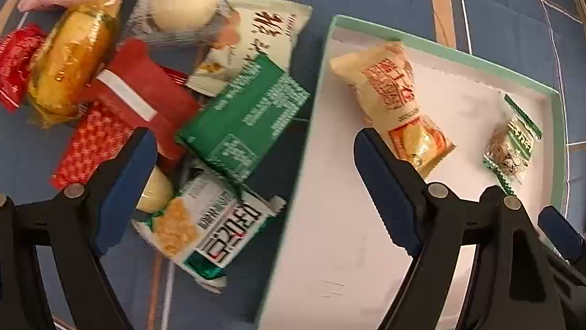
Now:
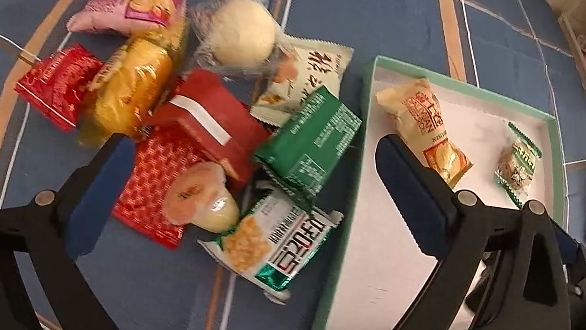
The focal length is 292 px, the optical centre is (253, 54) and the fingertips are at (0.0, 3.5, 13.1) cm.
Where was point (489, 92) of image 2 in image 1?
[481, 60]
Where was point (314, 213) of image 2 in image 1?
[248, 198]
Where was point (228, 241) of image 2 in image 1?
[157, 223]
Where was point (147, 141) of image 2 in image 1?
[86, 116]
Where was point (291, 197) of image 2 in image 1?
[220, 180]
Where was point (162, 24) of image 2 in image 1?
out of view
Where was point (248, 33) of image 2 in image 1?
out of view
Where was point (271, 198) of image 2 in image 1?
[199, 180]
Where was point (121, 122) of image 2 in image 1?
[55, 99]
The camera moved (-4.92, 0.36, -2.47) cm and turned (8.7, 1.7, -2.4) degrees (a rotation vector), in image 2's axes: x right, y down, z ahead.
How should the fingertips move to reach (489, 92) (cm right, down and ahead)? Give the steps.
In image 1: (481, 60)
Lens distortion: too large to triangulate
Estimated depth ≈ 21.6 cm
Right of the camera ≈ 23.3 cm
Down from the camera ≈ 3.8 cm
From the fingertips = (right, down, depth) - fingertips = (23.3, 3.8, 21.6) - (0.0, 3.5, 13.1) = (23.3, 0.3, 8.5) cm
Between the fingers? no
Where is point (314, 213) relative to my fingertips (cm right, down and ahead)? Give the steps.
In image 1: (248, 198)
Lens distortion: too large to triangulate
Estimated depth ≈ 16.1 cm
Right of the camera ≈ 3.9 cm
Down from the camera ≈ 10.0 cm
From the fingertips = (right, down, depth) - fingertips = (3.9, 10.0, 16.1) - (0.0, 3.5, 13.1) = (3.9, 6.5, 3.0) cm
Between the fingers? no
